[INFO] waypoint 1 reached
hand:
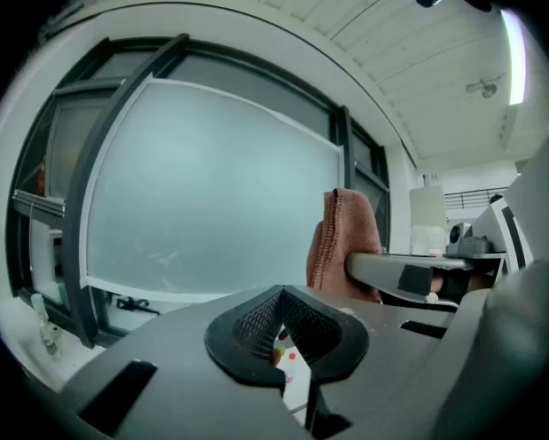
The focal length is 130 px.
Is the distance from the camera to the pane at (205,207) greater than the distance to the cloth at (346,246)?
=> yes
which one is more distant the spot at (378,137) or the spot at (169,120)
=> My answer is the spot at (378,137).
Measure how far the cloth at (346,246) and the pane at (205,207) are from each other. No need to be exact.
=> Best guess: 664 millimeters.
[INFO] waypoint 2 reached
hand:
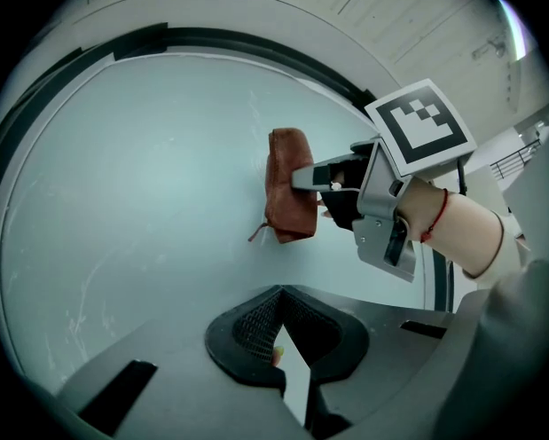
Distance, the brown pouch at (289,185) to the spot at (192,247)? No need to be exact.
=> Around 150 millimeters.
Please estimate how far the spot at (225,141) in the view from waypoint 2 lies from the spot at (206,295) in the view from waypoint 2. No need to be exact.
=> Somewhere around 244 millimeters.
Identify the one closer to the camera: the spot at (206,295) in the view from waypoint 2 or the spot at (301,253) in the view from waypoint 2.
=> The nearer one is the spot at (206,295) in the view from waypoint 2.
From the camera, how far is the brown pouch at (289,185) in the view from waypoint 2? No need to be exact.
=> Close to 177 millimeters.
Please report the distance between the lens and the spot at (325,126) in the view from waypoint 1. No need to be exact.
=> I'd say 1154 millimeters.
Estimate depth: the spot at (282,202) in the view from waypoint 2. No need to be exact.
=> It's roughly 173 millimeters from the lens.
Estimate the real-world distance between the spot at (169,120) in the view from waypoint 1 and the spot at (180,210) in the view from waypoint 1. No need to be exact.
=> It's about 520 millimeters.
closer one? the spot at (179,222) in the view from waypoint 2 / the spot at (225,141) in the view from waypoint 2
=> The spot at (179,222) in the view from waypoint 2 is nearer.
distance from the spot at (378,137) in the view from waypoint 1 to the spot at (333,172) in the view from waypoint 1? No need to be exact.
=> Close to 1251 millimeters.
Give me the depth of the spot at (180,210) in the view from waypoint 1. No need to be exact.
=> It's 572 millimeters away.
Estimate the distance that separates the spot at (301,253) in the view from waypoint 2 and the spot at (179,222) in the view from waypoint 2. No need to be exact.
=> It's about 183 millimeters.
